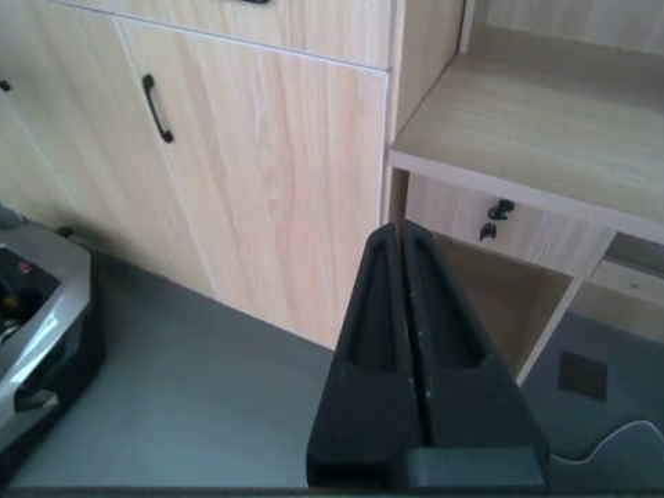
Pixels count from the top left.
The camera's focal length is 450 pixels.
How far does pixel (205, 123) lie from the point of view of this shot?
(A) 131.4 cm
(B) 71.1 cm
B

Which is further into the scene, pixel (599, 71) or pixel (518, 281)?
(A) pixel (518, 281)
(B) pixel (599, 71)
A

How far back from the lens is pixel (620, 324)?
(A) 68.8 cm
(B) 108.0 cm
B

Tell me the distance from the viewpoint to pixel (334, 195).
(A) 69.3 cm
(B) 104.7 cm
A

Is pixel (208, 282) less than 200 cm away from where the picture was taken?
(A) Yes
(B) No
A

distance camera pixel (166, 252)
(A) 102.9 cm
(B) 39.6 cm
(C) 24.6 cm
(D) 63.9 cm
A

